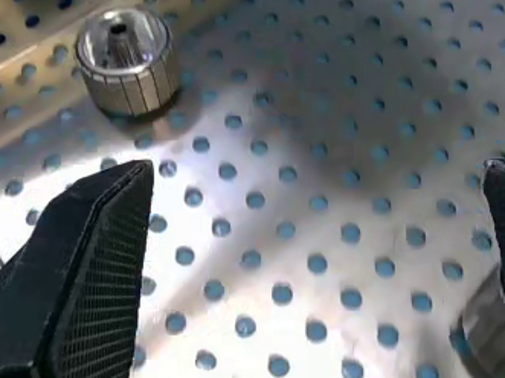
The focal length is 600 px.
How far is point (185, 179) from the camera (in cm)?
21.1
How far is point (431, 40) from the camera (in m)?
0.245
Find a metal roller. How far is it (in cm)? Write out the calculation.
Position in the image: (125, 54)
Endpoints: (116, 10), (137, 114)
Size in the image = √((137 − 116)² + (114 − 10)²) = 106 px
Real size ≈ 3.9 cm
Distance = focal length × real size ÷ size in the image = 600 × 3.9 ÷ 106 = 22.1 cm
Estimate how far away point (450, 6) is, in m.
0.258
